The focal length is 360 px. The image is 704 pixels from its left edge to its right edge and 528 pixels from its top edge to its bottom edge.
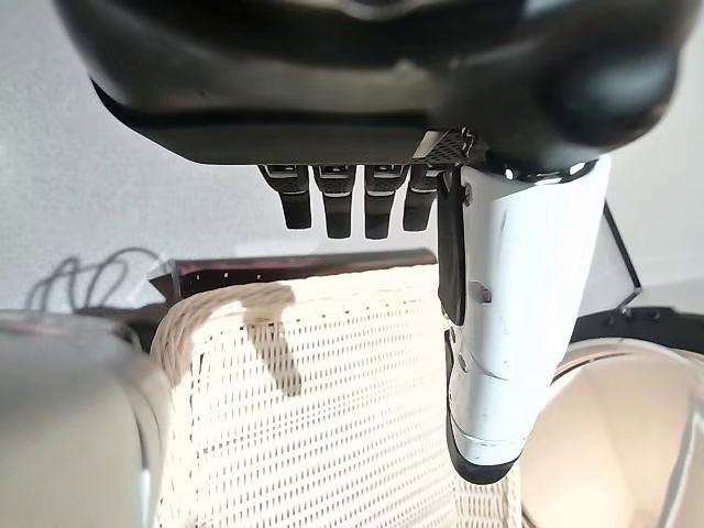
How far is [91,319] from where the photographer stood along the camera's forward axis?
20.71 inches

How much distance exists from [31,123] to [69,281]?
0.825 ft

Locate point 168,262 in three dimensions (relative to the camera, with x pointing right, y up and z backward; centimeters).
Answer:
(-32.0, -0.4, -59.3)

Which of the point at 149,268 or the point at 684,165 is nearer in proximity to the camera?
the point at 149,268

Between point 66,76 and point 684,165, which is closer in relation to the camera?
point 66,76

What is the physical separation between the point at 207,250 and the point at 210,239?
0.021 metres

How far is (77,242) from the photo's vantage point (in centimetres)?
53.6

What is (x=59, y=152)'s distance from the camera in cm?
54.8

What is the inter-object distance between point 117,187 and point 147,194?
44 millimetres

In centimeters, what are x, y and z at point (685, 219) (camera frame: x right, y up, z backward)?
(115.5, 14.4, -125.2)

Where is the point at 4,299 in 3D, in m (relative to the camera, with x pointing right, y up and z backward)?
(-0.487, -0.054, -0.482)

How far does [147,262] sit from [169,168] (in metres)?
0.171

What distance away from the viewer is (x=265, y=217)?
0.700 meters

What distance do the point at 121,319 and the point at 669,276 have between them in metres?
1.639

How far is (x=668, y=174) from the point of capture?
1.233 m

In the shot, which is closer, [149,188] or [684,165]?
[149,188]

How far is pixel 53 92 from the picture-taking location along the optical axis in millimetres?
561

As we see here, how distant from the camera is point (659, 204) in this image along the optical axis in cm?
123.9

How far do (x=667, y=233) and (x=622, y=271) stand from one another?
0.712ft

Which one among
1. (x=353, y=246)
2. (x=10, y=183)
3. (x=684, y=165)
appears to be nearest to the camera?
(x=10, y=183)

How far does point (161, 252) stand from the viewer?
0.590m

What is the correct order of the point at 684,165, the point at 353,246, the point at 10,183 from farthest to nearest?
the point at 684,165 > the point at 353,246 > the point at 10,183

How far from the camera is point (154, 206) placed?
0.600m
